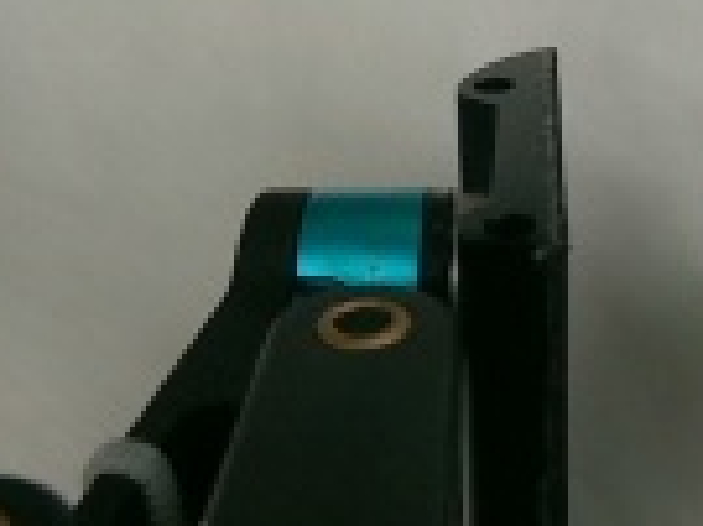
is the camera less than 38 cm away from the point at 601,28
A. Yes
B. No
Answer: A.
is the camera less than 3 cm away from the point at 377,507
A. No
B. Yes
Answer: A.
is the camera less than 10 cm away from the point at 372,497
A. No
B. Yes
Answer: B.
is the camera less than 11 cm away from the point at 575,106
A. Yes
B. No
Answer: B.
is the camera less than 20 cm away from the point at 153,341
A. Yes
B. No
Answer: A.
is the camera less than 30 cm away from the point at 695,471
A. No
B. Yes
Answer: B.
